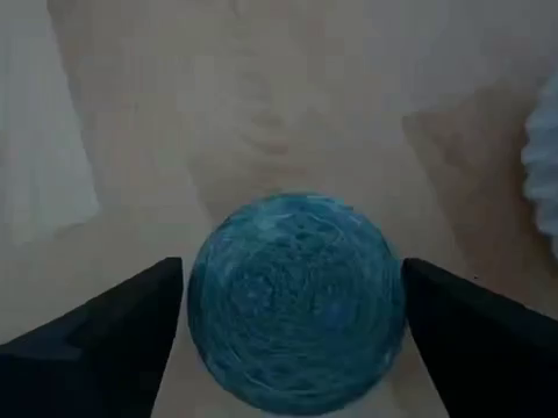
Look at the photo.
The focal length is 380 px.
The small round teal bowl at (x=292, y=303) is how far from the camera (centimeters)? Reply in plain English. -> The camera is separated from the small round teal bowl at (x=292, y=303) by 8.8 cm.
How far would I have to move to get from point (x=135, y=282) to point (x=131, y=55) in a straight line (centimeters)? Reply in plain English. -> The estimated distance from point (x=131, y=55) to point (x=135, y=282) is 12.4 cm.
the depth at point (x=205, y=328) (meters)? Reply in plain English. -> Along the camera's viewing axis, point (x=205, y=328) is 0.091 m out.
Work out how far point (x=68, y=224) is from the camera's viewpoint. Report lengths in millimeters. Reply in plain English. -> In this image, the depth of point (x=68, y=224) is roughly 153 mm.
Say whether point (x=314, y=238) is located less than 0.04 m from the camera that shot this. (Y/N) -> N
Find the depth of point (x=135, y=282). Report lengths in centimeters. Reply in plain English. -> Relative to the camera, point (x=135, y=282) sits at a depth of 8.4 cm.
